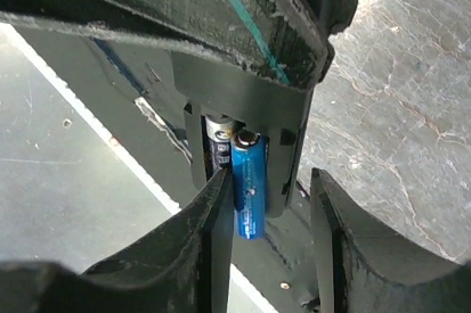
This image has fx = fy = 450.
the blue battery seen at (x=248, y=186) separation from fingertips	0.4 inches
